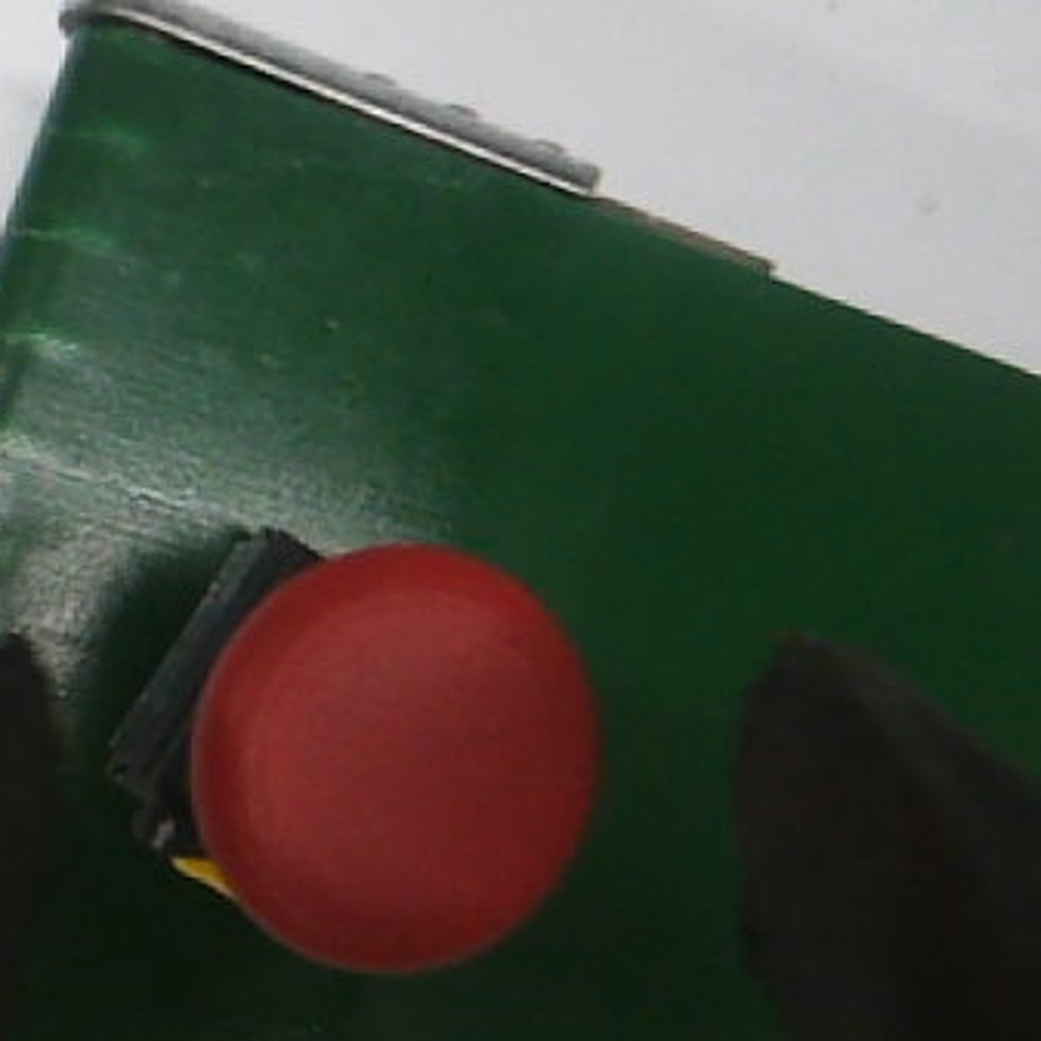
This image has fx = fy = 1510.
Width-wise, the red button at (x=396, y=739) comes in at 40 mm.
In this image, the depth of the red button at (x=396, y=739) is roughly 144 mm.
